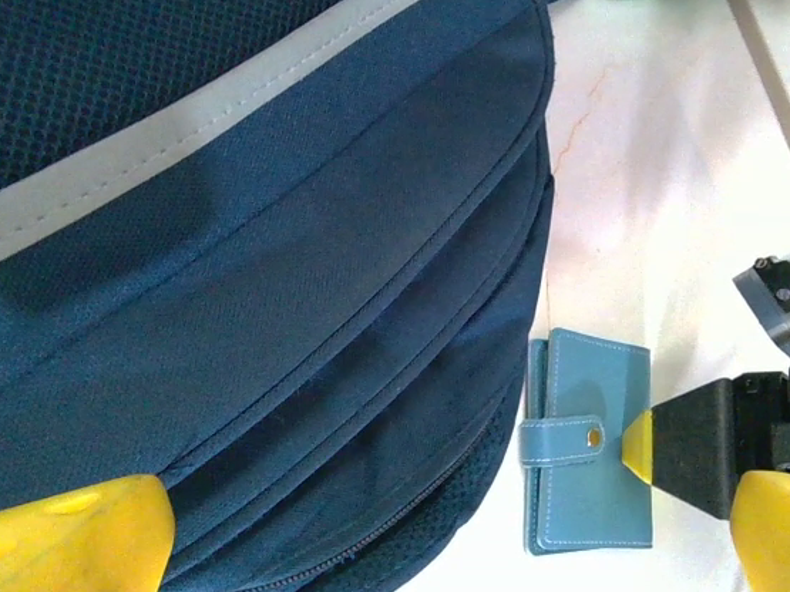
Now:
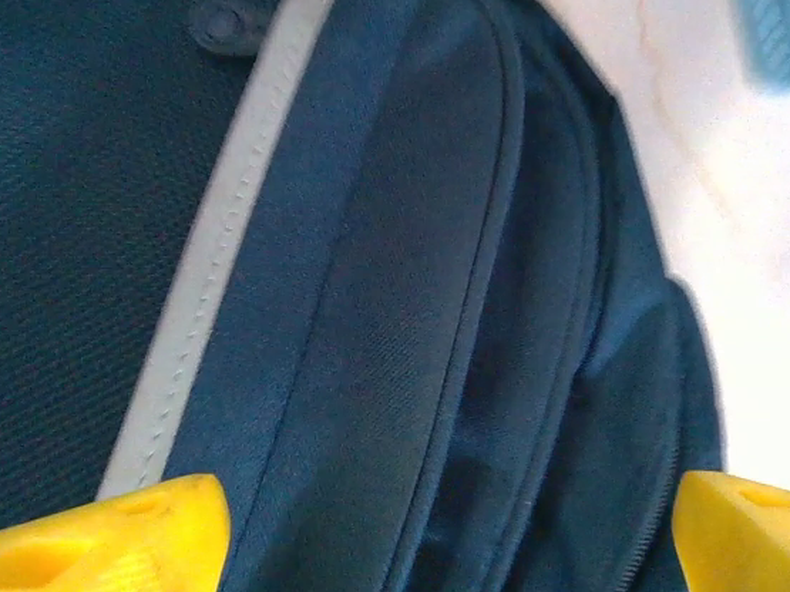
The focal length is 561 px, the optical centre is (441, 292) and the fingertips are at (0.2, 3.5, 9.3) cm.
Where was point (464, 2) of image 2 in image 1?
[538, 40]
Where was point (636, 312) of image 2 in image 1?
[509, 315]
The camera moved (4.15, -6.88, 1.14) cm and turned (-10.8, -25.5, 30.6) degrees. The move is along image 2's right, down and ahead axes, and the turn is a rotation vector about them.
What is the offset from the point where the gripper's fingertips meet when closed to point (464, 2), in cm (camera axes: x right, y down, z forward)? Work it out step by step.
Match in image 1: (538, 40)
Lens distortion: small
With the camera's turn undone = (538, 40) rotated by (10.8, 25.5, -30.6) degrees = (623, -241)
Shift in y = -241 − 2 = -243 px
Pixels from centre = -241 − 292 = -533 px
Depth = (focal length × move down − pixels from centre × move ahead) / shift = (561 × (-6.88) − (-533) × 1.14) / (-243) = (-3859.68 − (-607.62)) / (-243) = -3252.06 / (-243) = 13.4 cm
Right of the camera = (x − centre x) × depth / focal length = (464 − 441) × 13.4 / 561 = 0.5 cm
Down from the camera = (y − centre y) × depth / focal length = (2 − 292) × 13.4 / 561 = -6.9 cm
From the fingertips = (right, down, depth) − fingertips = (0.5, -6.9, 13.4) − (0.2, 3.5, 9.3) = (0.3, -10.4, 4.1) cm
Would the fingertips close on that exact spot? no
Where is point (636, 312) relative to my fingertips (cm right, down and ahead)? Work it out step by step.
Match in image 1: (509, 315)
Lens distortion: small
With the camera's turn undone = (509, 315) rotated by (10.8, 25.5, -30.6) degrees = (759, 86)
Shift in y = 86 − 312 = -226 px
Pixels from centre = 86 − 292 = -206 px
Depth = (focal length × move down − pixels from centre × move ahead) / shift = (561 × (-6.88) − (-206) × 1.14) / (-226) = (-3859.68 − (-234.84)) / (-226) = -3624.84 / (-226) = 16.0 cm
Right of the camera = (x − centre x) × depth / focal length = (636 − 441) × 16.0 / 561 = 5.6 cm
Down from the camera = (y − centre y) × depth / focal length = (312 − 292) × 16.0 / 561 = 0.6 cm
From the fingertips = (right, down, depth) − fingertips = (5.6, 0.6, 16.0) − (0.2, 3.5, 9.3) = (5.4, -2.9, 6.7) cm
Would the fingertips close on that exact spot? no
